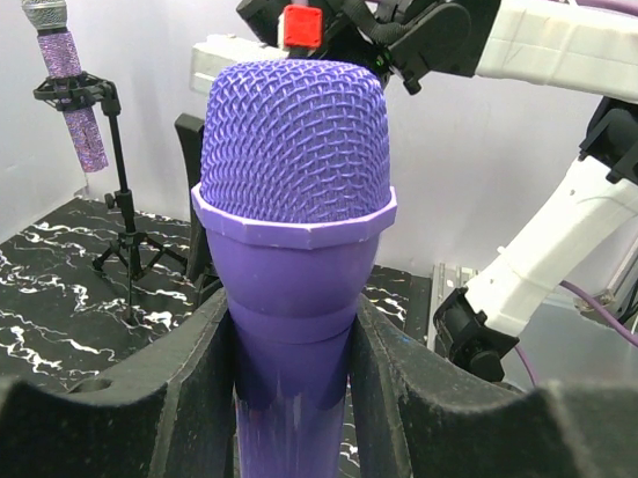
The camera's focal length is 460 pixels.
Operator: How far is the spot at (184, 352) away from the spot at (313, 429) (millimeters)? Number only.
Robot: 52
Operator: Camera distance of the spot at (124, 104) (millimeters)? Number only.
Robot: 820
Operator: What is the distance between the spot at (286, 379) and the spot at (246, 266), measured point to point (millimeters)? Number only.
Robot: 35
